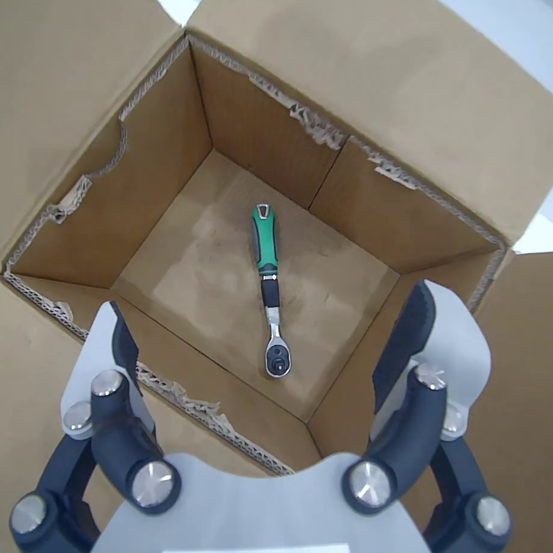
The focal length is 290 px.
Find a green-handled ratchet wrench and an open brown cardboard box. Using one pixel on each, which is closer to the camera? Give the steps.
Green-handled ratchet wrench: pixel (266, 293), depth ≈ 32.8 cm
Open brown cardboard box: pixel (260, 124), depth ≈ 26.0 cm
Comparison: 26.0 < 32.8
Closer: open brown cardboard box
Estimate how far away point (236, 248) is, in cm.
34.8
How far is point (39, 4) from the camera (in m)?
0.164
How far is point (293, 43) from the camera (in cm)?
20.5
